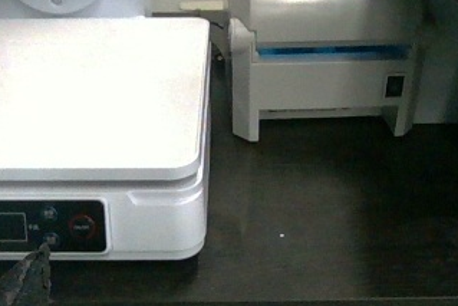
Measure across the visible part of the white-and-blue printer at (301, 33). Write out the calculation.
Real span ≈ 16.6 cm
Opposite edges: (230, 35), (419, 30)
Span in pixels = √((419 − 230)² + (35 − 30)²) = 189 px
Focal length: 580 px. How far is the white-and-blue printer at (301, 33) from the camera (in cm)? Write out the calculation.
Depth = focal length × real span / span in pixels = 580 × 16.6 / 189 = 50.9 cm
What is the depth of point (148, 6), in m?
0.71
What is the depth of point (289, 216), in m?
0.47
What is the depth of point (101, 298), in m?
0.38
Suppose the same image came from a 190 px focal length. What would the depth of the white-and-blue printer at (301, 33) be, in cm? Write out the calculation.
Depth = focal length × real span / span in pixels = 190 × 16.6 / 189 = 16.7 cm
